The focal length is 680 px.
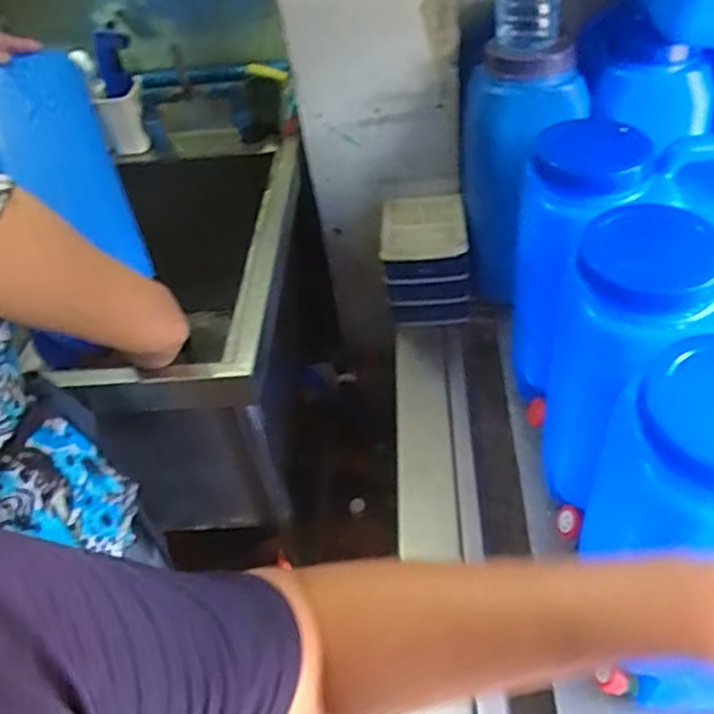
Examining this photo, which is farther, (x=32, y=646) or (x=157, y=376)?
(x=157, y=376)

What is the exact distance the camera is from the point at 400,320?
1.136 m

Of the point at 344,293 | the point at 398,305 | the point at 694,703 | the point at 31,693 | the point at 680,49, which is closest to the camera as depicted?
the point at 31,693

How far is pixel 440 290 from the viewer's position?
1.092 metres

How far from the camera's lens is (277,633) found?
346mm

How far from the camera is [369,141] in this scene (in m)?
1.068

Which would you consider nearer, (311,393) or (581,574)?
(581,574)

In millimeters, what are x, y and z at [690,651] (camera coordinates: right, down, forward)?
(147, 129, 305)

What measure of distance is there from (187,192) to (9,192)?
0.733 meters

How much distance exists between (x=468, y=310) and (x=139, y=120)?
2.166ft

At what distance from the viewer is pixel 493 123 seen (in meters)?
0.924

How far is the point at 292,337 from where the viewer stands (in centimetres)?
132.1

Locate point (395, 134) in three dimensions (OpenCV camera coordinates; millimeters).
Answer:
(62, -357, 1058)

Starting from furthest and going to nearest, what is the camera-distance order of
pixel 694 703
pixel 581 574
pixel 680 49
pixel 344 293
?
pixel 344 293 > pixel 680 49 > pixel 694 703 > pixel 581 574

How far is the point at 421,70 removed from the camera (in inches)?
38.67

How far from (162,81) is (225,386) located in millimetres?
697

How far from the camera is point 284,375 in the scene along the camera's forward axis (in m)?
1.349

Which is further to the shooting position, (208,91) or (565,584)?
(208,91)

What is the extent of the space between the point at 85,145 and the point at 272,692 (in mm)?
891

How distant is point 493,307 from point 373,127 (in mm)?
369

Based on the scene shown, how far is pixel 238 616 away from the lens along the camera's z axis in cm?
33.1

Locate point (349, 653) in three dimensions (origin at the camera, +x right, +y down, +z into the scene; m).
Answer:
(-0.003, 0.153, 0.367)

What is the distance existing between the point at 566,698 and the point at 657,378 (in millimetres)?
412
